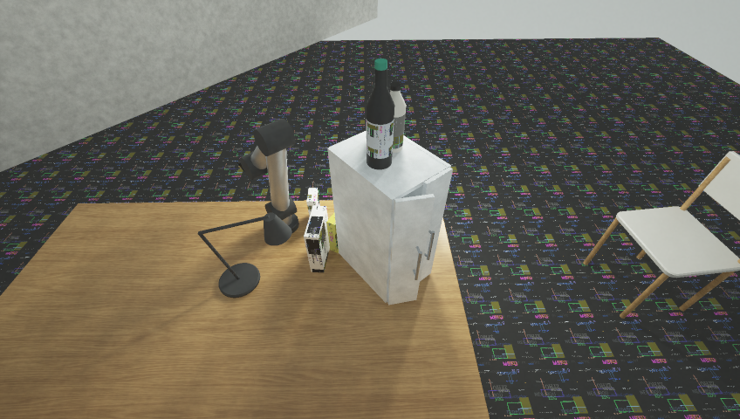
### What is the distance between the camera and the bottle at [380, 120]?
0.9 meters

### Estimate depth: the box at [317, 239].
1.2 meters

### What's the as-the-crow-flies distance from the bottle at [380, 120] to the box at [317, 239]?
0.5 meters

